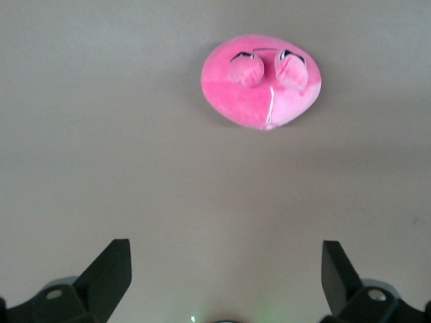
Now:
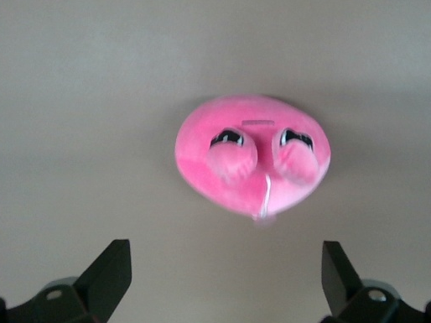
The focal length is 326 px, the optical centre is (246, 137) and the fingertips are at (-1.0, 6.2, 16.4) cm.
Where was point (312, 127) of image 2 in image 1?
[306, 56]
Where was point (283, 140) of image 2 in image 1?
[282, 56]
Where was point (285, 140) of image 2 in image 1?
[284, 56]
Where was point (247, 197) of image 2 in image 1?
[257, 108]
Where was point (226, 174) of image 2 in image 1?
[241, 78]
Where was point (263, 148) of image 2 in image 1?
[268, 67]
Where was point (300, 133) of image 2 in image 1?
[295, 53]
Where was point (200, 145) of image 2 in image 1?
[221, 68]
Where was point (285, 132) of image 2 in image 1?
[284, 51]
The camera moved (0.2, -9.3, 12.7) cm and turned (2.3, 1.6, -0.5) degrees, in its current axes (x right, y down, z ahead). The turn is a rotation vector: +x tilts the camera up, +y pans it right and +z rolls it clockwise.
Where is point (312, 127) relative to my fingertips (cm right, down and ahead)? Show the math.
Match in image 1: (306, 56)
Lens distortion: small
With the camera's turn undone = (306, 56) rotated by (-2.3, -1.6, 0.5) degrees = (297, 71)
Disparity in y = 71 - 127 = -56 px
Pixels from centre = 71 - 137 = -66 px
Depth = (focal length × move down - pixels from centre × move ahead) / disparity = (326 × (-9.3) - (-66) × 12.7) / (-56) = (-3031.8 - (-838.2)) / (-56) = -2193.6 / (-56) = 39.2 cm
Right of the camera = (x - centre x) × depth / focal length = (312 - 246) × 39.2 / 326 = 7.9 cm
Down from the camera = (y - centre y) × depth / focal length = (127 - 137) × 39.2 / 326 = -1.2 cm
From the fingertips = (right, down, depth) - fingertips = (7.9, -1.2, 39.2) - (-1.0, 6.2, 16.4) = (8.9, -7.4, 22.8) cm
Between the fingers? no
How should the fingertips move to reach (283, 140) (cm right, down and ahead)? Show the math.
Match in image 1: (282, 56)
Lens distortion: small
With the camera's turn undone = (282, 56) rotated by (-2.3, -1.6, 0.5) degrees = (273, 70)
Disparity in y = 70 - 140 = -70 px
Pixels from centre = 70 - 137 = -67 px
Depth = (focal length × move down - pixels from centre × move ahead) / disparity = (326 × (-9.3) - (-67) × 12.7) / (-70) = (-3031.8 - (-850.9)) / (-70) = -2180.9 / (-70) = 31.2 cm
Right of the camera = (x - centre x) × depth / focal length = (283 - 246) × 31.2 / 326 = 3.5 cm
Down from the camera = (y - centre y) × depth / focal length = (140 - 137) × 31.2 / 326 = 0.3 cm
From the fingertips = (right, down, depth) - fingertips = (3.5, 0.3, 31.2) - (-1.0, 6.2, 16.4) = (4.5, -5.9, 14.8) cm
Between the fingers? no
